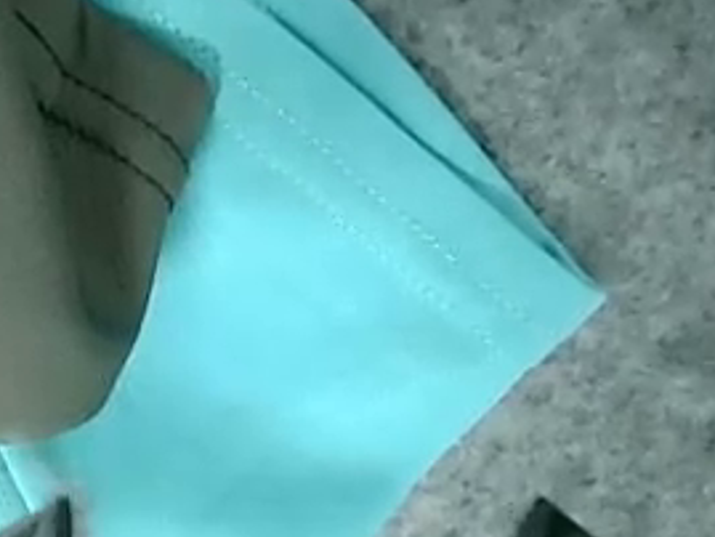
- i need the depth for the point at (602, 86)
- 19.8 centimeters
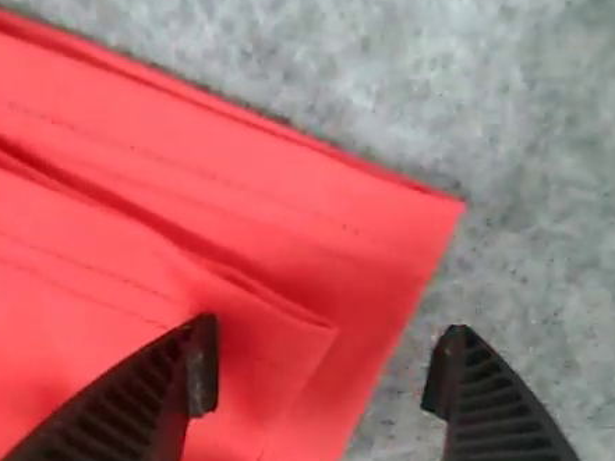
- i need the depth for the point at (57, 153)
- 11.5 centimeters
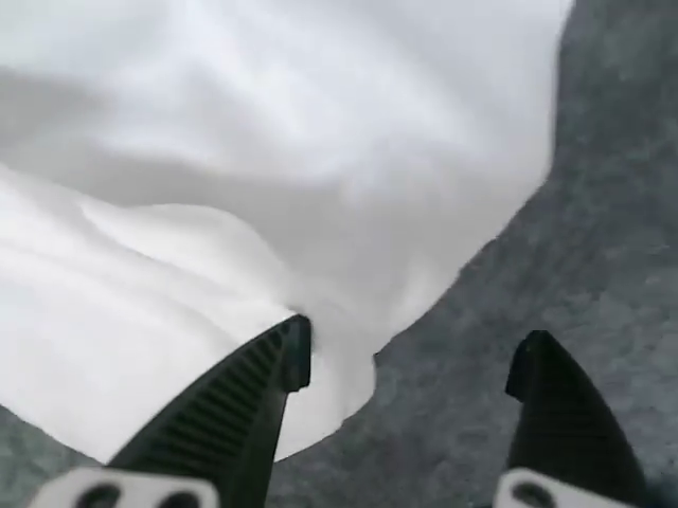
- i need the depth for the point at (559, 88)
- 14.4 centimeters
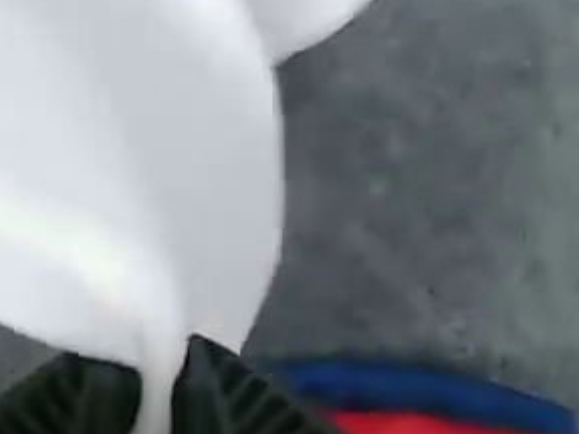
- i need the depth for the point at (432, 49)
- 31.7 centimeters
